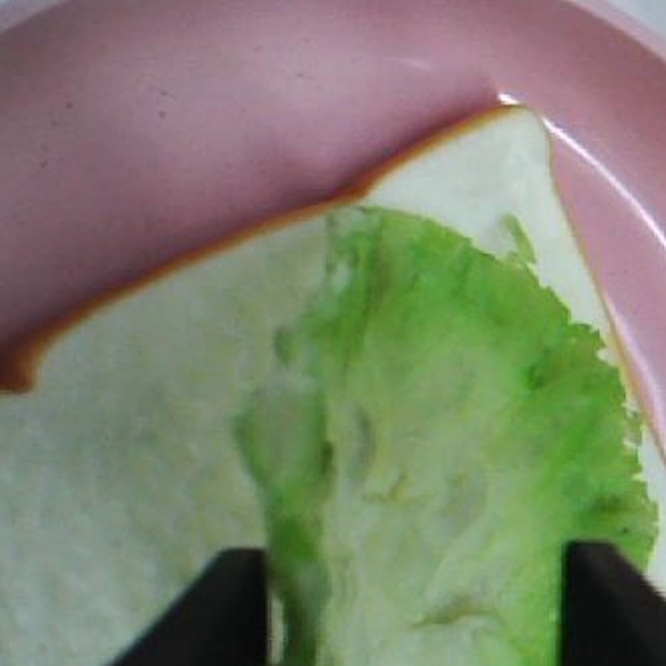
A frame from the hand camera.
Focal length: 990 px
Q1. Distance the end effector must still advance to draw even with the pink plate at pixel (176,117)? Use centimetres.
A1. 7.3

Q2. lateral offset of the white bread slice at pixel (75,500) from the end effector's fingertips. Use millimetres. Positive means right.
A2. -48

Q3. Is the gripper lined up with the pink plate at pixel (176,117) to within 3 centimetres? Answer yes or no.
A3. No.

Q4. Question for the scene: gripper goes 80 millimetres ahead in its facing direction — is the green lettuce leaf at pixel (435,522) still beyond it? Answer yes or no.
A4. No.

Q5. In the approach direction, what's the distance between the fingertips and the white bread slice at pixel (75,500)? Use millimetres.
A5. 28

